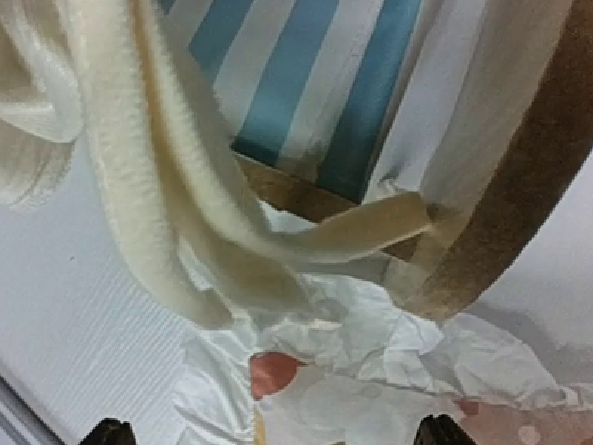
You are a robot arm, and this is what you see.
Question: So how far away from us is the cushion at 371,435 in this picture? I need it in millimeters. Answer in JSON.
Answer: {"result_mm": 233}

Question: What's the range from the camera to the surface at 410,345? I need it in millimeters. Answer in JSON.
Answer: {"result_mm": 275}

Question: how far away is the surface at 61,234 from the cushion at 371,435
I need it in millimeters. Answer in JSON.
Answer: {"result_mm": 237}

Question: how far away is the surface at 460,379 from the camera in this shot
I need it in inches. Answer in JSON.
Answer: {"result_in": 10.3}

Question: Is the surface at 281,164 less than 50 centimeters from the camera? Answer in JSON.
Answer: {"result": true}

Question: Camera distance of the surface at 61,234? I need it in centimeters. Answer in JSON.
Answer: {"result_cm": 32.3}

